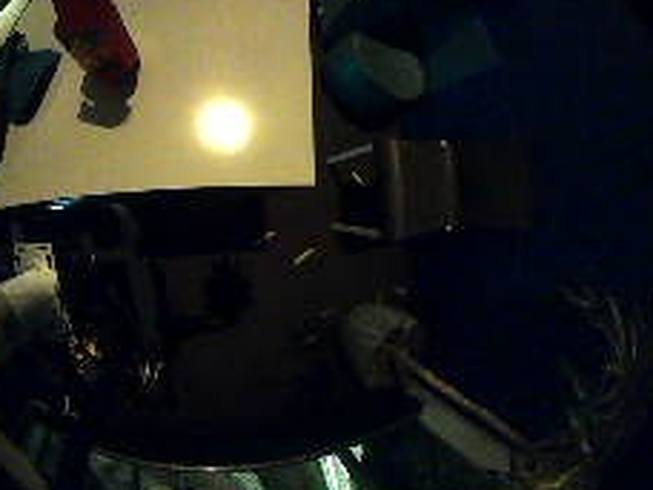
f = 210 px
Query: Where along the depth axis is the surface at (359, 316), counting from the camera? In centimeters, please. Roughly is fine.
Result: I'd estimate 129 centimeters.
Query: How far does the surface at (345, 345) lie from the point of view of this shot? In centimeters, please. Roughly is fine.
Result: It's roughly 135 centimeters from the lens.
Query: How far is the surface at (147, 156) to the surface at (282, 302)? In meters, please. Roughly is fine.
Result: I'd say 1.20 meters.
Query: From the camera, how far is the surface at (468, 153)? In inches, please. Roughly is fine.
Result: Somewhere near 41 inches.
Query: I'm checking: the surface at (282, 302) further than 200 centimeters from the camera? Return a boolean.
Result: false
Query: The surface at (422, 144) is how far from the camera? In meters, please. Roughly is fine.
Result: The camera is 0.89 meters from the surface at (422, 144).
